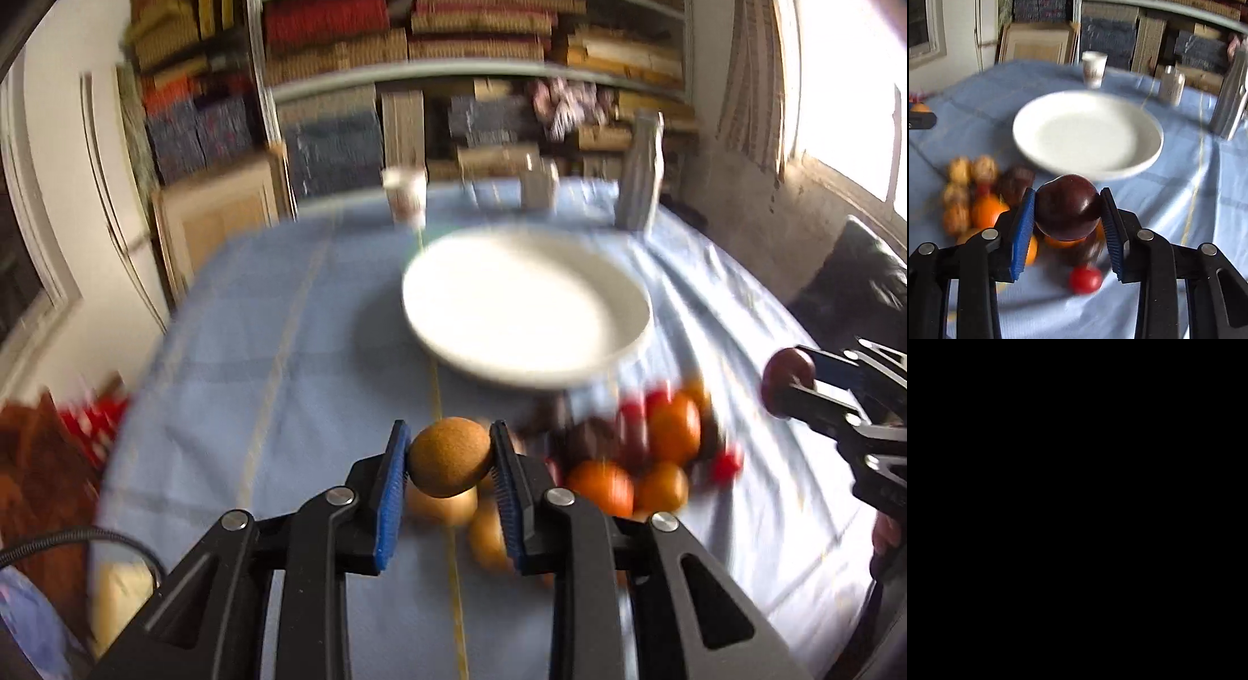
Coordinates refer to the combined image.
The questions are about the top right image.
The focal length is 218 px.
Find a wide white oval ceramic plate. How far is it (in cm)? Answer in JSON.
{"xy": [1089, 131], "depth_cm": 40.5}
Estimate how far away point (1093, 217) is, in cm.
11.2
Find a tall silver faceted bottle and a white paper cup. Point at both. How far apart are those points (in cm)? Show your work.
Tall silver faceted bottle: at (1233, 96), depth ≈ 36.3 cm
White paper cup: at (1094, 70), depth ≈ 59.1 cm
Offset across the image ≈ 30.2 cm
Depth offset = 59.1 − 36.3 = 22.8 cm
Distance = √(offset across the image² + depth offset²) = √(30.2² + 22.8²) = 37.8 cm
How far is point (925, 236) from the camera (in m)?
0.206
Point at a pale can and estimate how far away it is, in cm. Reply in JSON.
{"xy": [1171, 84], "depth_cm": 50.0}
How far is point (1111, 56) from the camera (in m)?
1.417
